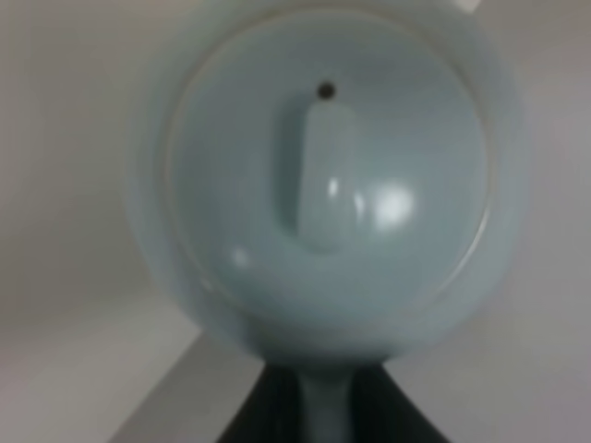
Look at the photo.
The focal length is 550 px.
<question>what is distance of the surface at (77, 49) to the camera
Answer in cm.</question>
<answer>About 15.9 centimetres.</answer>
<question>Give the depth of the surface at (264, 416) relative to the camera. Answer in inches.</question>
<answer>That's 3.6 inches.</answer>
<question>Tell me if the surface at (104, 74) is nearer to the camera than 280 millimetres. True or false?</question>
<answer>True</answer>
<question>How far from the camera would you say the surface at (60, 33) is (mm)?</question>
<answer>153 millimetres or so.</answer>
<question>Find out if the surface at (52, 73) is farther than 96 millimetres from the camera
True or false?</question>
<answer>True</answer>
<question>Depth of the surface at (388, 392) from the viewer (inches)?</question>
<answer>Its depth is about 3.8 inches.</answer>
